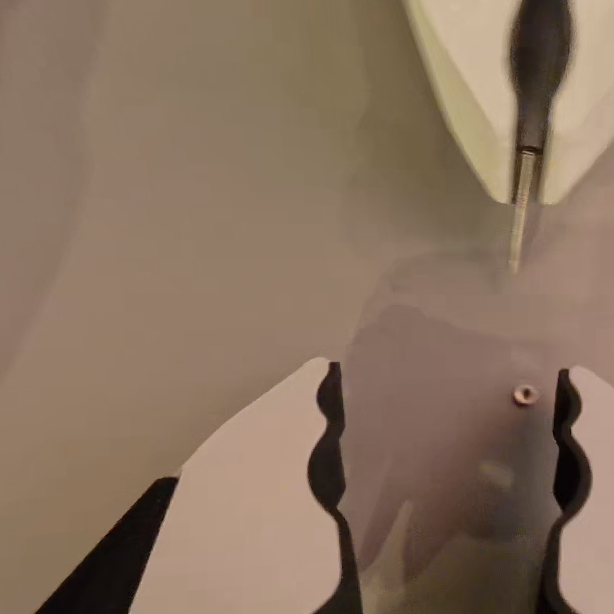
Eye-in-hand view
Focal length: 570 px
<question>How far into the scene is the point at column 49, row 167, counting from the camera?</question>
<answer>213 millimetres</answer>
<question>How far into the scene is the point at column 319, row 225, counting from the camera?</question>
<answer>181 millimetres</answer>
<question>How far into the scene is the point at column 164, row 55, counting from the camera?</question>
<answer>218 millimetres</answer>
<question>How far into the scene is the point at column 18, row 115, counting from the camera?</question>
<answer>224 millimetres</answer>
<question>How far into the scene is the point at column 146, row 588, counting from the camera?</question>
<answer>76 millimetres</answer>
